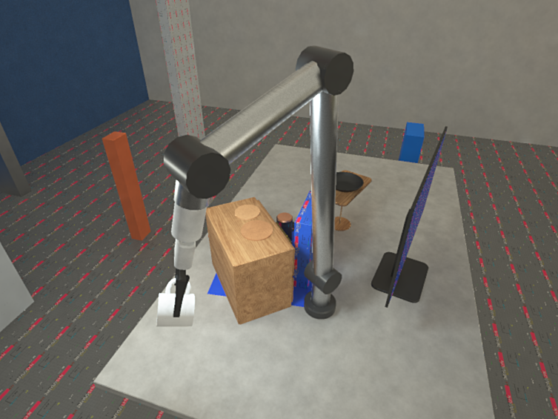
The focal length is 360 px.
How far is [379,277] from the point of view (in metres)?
1.322

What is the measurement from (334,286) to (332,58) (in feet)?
2.250

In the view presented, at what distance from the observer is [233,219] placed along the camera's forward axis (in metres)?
1.194

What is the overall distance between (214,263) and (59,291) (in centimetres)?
150.3

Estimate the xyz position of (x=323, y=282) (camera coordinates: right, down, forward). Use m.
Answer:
(0.133, 0.218, 1.080)

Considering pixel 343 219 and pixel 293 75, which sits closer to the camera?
pixel 293 75

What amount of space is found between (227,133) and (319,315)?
758mm

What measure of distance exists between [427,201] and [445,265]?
0.457 meters

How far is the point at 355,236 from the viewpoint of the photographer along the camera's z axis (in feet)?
5.039

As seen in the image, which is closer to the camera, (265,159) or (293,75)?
(293,75)

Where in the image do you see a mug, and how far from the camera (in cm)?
(169,308), 76.4 cm

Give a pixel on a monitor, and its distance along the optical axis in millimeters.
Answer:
(412,267), 1368 millimeters

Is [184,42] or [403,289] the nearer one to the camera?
[403,289]

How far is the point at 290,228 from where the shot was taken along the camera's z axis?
56.87 inches

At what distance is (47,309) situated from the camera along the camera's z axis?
7.010ft

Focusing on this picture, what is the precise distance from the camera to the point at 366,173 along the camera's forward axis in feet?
6.525

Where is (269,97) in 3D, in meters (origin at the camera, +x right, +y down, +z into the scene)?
(-0.018, -0.203, 0.655)

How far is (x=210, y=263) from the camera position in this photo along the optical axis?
4.567 feet

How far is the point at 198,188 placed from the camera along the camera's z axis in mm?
579

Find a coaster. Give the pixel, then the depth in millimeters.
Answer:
(256,230), 1143 millimeters
